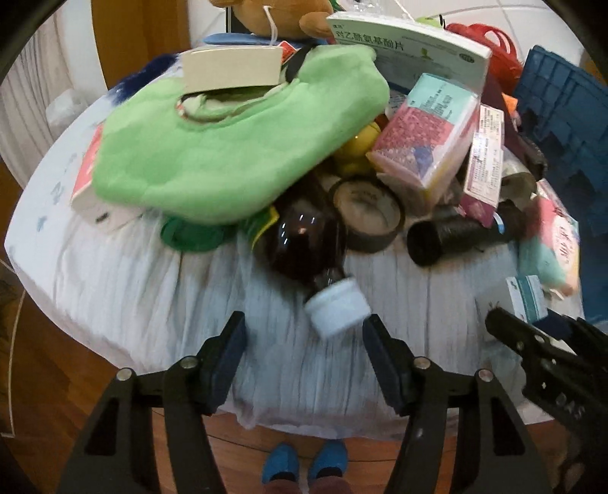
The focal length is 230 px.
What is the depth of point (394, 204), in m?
0.12
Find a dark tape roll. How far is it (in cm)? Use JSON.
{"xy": [369, 217], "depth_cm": 12.7}
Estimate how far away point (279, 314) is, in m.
0.12
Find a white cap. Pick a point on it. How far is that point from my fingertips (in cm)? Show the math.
Where the fingertips would meet: at (301, 315), depth ≈ 13.1 cm
White cap: at (336, 306), depth ≈ 9.9 cm
Ahead = object depth - fingertip depth = 9.9 - 13.1 = -3.2 cm
Right of the fingertips ≈ 1.5 cm
Down from the fingertips ≈ -1.2 cm
Straight-line distance = sqrt(ahead^2 + right^2 + down^2) = sqrt((-3.2)^2 + 1.5^2 + (-1.2)^2) = 3.7 cm
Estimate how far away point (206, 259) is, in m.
0.13
